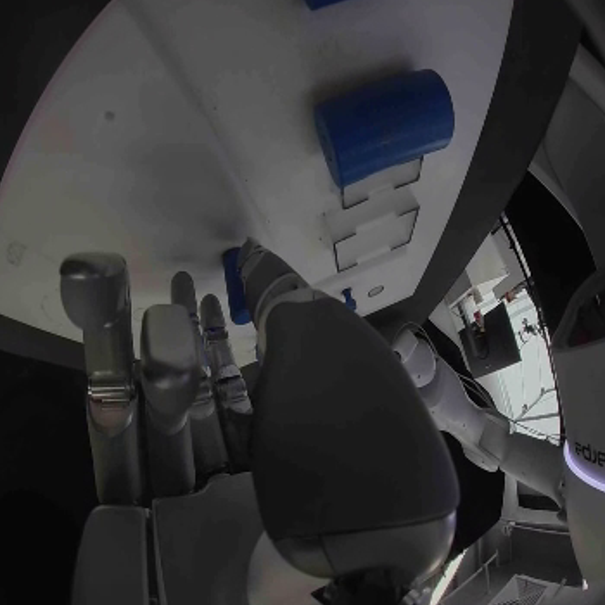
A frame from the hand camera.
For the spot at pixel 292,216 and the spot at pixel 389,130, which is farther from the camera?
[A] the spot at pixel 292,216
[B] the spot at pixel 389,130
A
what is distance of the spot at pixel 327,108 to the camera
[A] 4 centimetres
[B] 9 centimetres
B
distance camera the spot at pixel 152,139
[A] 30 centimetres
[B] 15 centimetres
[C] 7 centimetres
C
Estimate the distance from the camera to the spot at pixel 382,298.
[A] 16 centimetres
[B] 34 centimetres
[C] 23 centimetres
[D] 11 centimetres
B
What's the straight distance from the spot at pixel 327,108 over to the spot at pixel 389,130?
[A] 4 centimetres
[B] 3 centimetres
B
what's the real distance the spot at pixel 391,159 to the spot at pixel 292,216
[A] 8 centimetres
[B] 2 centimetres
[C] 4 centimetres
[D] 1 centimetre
A
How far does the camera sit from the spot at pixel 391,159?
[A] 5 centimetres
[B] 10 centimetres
B
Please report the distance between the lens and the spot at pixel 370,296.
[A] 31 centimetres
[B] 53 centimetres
A
